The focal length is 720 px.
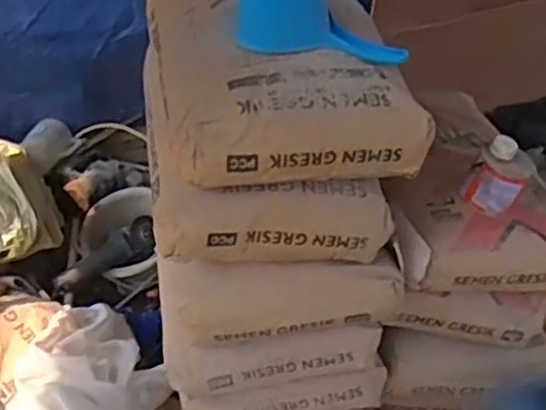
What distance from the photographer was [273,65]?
1.002m

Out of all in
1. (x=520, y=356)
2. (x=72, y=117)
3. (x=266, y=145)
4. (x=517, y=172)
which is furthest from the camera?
(x=72, y=117)

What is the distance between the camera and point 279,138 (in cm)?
95.9

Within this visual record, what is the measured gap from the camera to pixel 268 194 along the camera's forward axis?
3.362ft

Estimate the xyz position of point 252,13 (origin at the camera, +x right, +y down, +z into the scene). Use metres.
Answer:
(-0.029, -0.262, 1.005)

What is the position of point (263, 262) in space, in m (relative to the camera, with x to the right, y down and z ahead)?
(-0.014, 0.085, 1.064)

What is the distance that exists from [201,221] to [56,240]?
71.5cm

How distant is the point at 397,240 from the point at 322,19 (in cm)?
37.4

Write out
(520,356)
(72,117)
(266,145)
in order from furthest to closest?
(72,117) → (520,356) → (266,145)

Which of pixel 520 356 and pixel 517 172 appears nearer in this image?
pixel 517 172

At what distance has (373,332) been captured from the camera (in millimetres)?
1221

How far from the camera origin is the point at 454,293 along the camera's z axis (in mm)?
1245

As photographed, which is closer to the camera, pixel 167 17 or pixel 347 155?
pixel 347 155

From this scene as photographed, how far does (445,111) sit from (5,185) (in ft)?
3.052

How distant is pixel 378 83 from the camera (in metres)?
1.002

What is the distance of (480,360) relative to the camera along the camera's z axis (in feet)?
4.426

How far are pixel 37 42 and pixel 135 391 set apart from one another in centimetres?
89.6

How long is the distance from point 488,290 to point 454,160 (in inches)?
9.16

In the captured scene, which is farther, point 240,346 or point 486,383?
point 486,383

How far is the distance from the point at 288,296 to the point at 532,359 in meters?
0.569

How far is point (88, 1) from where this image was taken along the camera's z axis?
5.741ft

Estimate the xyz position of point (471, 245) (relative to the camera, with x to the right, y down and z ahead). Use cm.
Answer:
(33.8, 6.9, 123.7)

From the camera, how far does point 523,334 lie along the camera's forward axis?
1337mm
